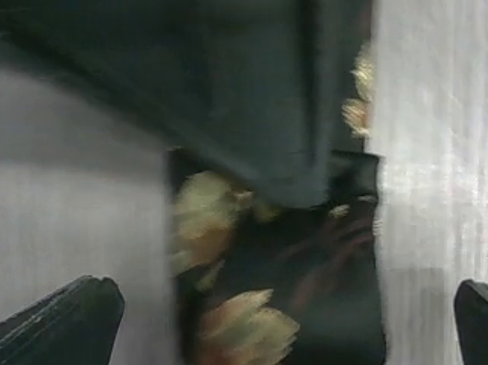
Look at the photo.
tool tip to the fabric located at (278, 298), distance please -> Roughly 0.3 cm
